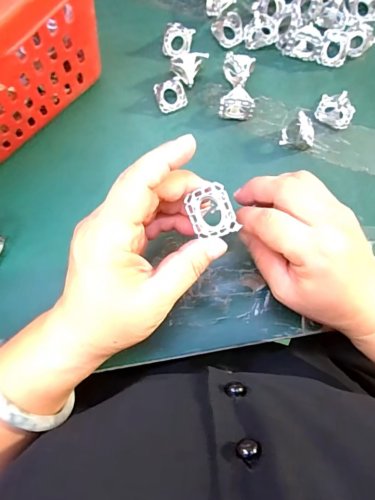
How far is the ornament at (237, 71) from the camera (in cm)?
32.5
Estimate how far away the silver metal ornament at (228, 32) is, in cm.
33.8
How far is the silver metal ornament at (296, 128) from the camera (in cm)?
31.1
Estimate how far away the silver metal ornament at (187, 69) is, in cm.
32.7
